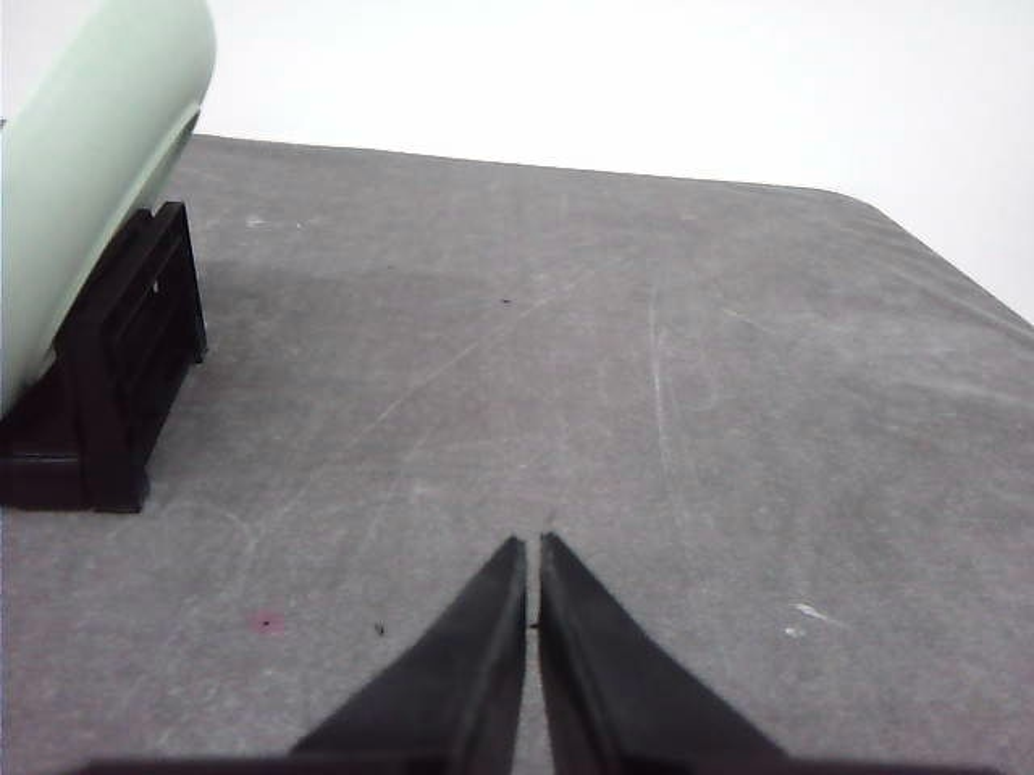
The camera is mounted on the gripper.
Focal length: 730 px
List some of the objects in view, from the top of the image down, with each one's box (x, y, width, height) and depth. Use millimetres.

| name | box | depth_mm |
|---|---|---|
| pale green cylinder | [0, 0, 215, 415] | 203 |
| black wooden rack | [0, 202, 207, 310] | 258 |

